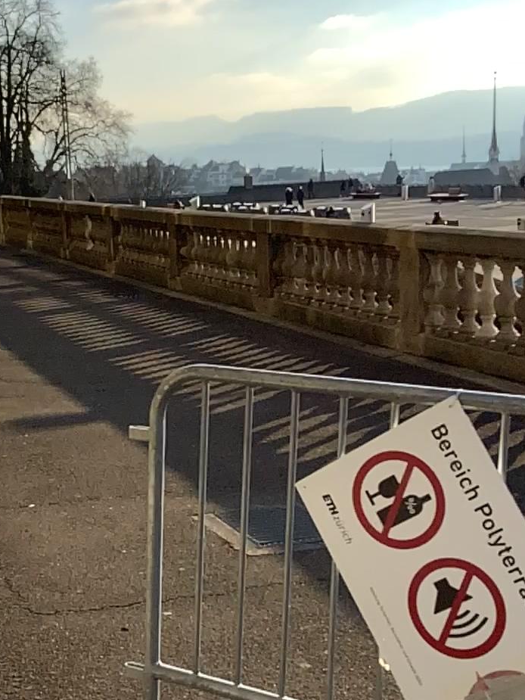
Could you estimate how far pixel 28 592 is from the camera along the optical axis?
175 inches

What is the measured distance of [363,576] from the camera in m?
2.67

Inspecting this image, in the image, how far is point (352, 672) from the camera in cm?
384

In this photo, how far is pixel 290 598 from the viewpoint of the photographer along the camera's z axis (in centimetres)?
434

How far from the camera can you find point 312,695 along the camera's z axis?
367cm

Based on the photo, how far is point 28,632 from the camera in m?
4.08
